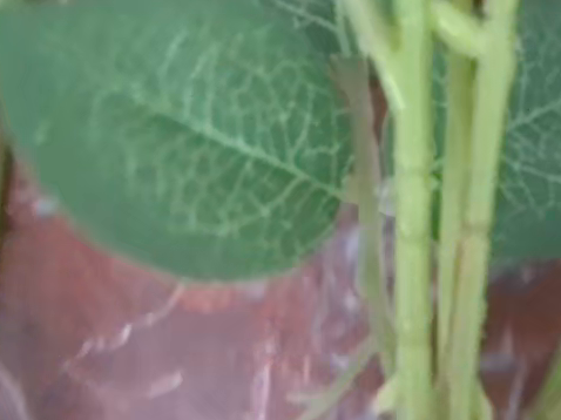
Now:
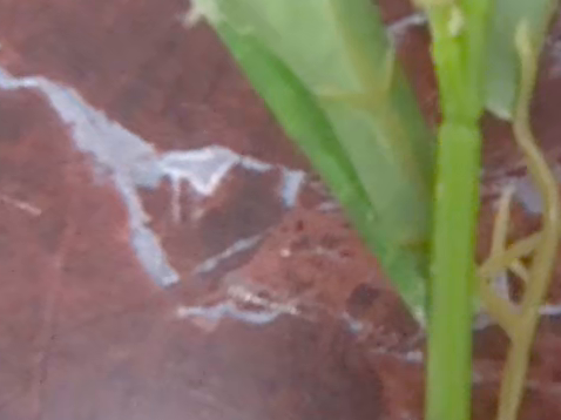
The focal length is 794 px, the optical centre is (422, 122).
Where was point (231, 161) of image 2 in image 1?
out of view
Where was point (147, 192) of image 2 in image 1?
out of view
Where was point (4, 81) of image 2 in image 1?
out of view
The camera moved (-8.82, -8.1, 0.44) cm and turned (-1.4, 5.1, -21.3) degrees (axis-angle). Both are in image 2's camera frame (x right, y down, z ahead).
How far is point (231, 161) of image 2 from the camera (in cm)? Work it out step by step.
In image 1: out of view, so can't triangulate
Depth by eye ≈ 10.5 cm
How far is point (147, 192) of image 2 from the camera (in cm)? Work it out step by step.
In image 1: out of view, so can't triangulate
Depth by eye ≈ 10.6 cm
